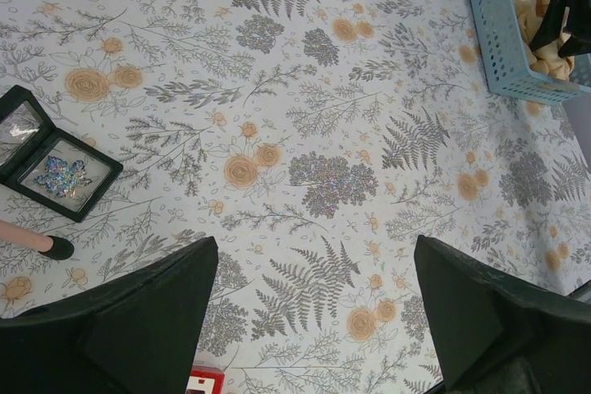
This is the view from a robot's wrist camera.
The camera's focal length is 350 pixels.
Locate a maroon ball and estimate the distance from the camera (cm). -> not in view
Find the open black case. Give the pixel, then the depth in cm. -> column 3, row 156, 32.1 cm
Please report the left/right offset of the brooch seen at column 56, row 173 from the gripper. (Unit: cm) -> left: 25.0
